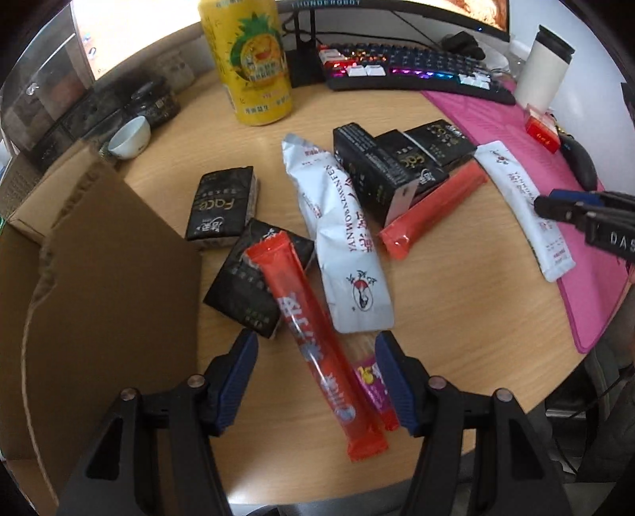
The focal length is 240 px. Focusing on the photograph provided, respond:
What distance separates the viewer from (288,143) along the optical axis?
0.464 feet

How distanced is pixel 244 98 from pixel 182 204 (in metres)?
0.107

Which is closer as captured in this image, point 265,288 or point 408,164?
point 265,288

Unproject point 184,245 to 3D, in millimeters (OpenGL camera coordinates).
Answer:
(-78, 13, -132)

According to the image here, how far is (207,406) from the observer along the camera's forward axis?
65 mm

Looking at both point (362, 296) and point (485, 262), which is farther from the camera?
point (485, 262)

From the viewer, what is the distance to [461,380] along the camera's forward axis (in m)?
0.118

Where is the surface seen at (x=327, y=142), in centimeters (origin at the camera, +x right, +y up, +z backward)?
(1.0, 10.6, -19.1)

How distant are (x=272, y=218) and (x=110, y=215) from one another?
10.9 centimetres

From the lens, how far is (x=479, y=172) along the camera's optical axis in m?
0.158

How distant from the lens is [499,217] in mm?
155

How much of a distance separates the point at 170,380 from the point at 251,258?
0.078 m

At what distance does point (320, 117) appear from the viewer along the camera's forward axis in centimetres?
20.5

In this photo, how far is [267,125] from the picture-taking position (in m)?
0.205

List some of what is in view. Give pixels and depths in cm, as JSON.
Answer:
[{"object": "wooden desk", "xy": [457, 302], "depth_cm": 13.5}, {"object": "red sachet", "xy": [318, 349], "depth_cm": 11.2}]

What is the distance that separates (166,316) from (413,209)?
15.7 cm

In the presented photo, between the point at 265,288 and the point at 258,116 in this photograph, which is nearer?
the point at 265,288

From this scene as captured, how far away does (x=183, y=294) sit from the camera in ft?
0.416
